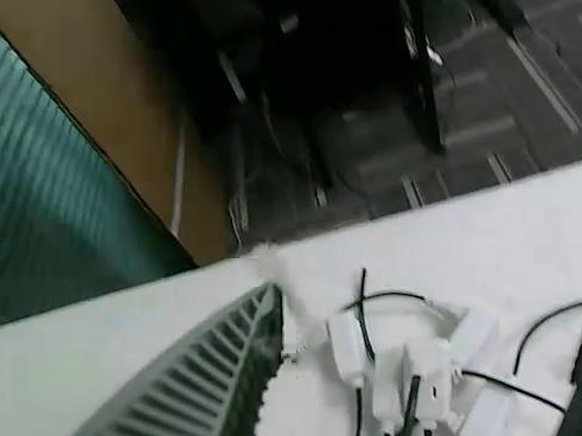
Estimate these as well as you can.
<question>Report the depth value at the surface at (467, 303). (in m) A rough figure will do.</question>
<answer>0.4 meters</answer>
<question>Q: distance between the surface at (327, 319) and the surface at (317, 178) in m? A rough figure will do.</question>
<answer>1.2 meters</answer>
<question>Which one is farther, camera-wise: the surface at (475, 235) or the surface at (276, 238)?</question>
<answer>The surface at (276, 238)</answer>
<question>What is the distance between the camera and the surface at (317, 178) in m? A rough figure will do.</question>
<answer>1.6 meters</answer>
